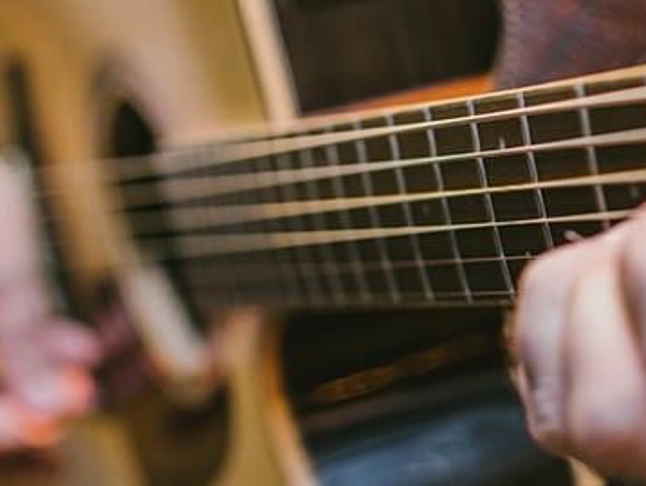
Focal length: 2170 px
End to end, the fret wire at (x=488, y=197) spans about 5.0 cm.
From where the picture was taken, the fret wire at (x=488, y=197) is about 57.1 cm away.
